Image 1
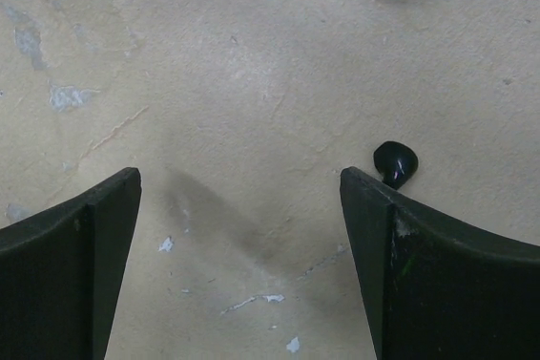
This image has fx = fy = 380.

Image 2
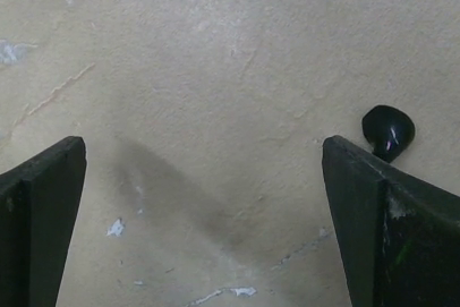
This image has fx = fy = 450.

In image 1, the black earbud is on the right.
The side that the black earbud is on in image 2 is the right.
